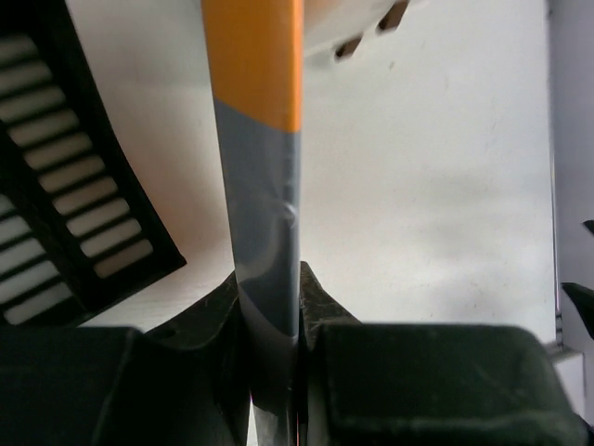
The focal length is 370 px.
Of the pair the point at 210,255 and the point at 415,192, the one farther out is the point at 415,192.
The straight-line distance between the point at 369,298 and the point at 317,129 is 24cm.
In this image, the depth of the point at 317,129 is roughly 47cm.
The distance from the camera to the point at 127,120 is 37cm.
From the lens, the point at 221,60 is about 6cm away.
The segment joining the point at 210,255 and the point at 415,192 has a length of 32cm.
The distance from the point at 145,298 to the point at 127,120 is 19cm.
